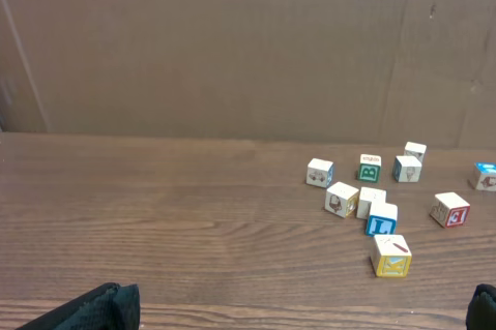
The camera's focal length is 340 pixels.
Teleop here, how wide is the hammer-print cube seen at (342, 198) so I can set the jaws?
0.040 metres.
